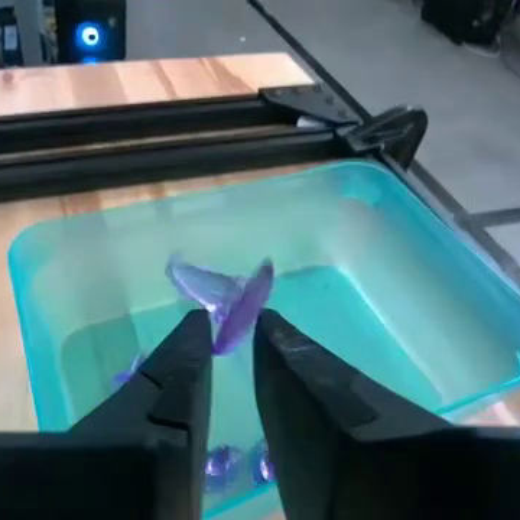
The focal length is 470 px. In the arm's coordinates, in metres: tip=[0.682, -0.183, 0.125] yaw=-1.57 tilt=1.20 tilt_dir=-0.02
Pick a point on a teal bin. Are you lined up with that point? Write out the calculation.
Teal bin: pixel (431, 260)
Where the gripper would land if it went straight down: (205, 512)
Offset right in the image ≈ 0.103 m
Offset up in the image ≈ 0.094 m
Image right, in the arm's axes = (cos(yaw), sin(yaw)) = (cos(-1.57), sin(-1.57)) = (0.001, -1.000)
Image up, in the arm's axes = (-sin(yaw), cos(yaw)) = (1.000, 0.001)
Move = offset right × image right + offset up × image up = 0.103 × (0.001, -1.000) + 0.094 × (1.000, 0.001) = (0.094, -0.103) m
Goal = tip + move = (0.682, -0.183) + (0.094, -0.103) = (0.776, -0.286) m
Length of the move = √(0.094² + (-0.103)²) = 0.139 m
Lined up (within 0.02 m)? 0.139 ≥ 0.02, so no
